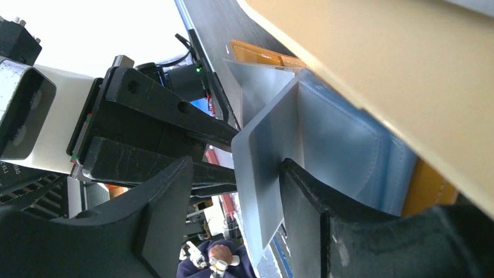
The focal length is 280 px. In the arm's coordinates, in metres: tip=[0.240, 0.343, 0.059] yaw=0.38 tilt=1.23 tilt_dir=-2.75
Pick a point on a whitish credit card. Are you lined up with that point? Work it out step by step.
Whitish credit card: at (269, 156)
Spot straight below the gripper: (302, 140)
Gap right in the image: about 0.018 m (measured in the arm's xy plane; from this camera angle, the point appears left of the landing spot)
Gap up in the image: about 0.024 m (measured in the arm's xy plane; from this camera angle, the point appears below the landing spot)
Image right, in the arm's axes = (cos(yaw), sin(yaw)) = (cos(0.38), sin(0.38)) = (0.929, 0.371)
Image up, in the arm's axes = (-sin(yaw), cos(yaw)) = (-0.371, 0.929)
Move = gap right * image right + gap up * image up = 0.018 * (0.929, 0.371) + 0.024 * (-0.371, 0.929) = (0.008, 0.029) m
Goal = tip + move = (0.240, 0.343) + (0.008, 0.029) = (0.248, 0.372) m
Distance to move = sqrt(0.008^2 + 0.029^2) = 0.030 m
Lined up (within 0.02 m)? 0.030 >= 0.02, so no
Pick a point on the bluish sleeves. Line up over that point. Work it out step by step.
Bluish sleeves: at (349, 150)
Spot straight below the gripper: (302, 140)
Gap right in the image: about 0.032 m
Gap up in the image: about 0.034 m (measured in the arm's xy plane; from this camera angle, the point appears below the landing spot)
Image right, in the arm's axes = (cos(yaw), sin(yaw)) = (cos(0.38), sin(0.38)) = (0.929, 0.371)
Image up, in the arm's axes = (-sin(yaw), cos(yaw)) = (-0.371, 0.929)
Move = gap right * image right + gap up * image up = 0.032 * (0.929, 0.371) + 0.034 * (-0.371, 0.929) = (0.017, 0.043) m
Goal = tip + move = (0.240, 0.343) + (0.017, 0.043) = (0.257, 0.386) m
Distance to move = sqrt(0.017^2 + 0.043^2) = 0.046 m
Lined up before the move (within 0.02 m)? 0.046 >= 0.02, so no
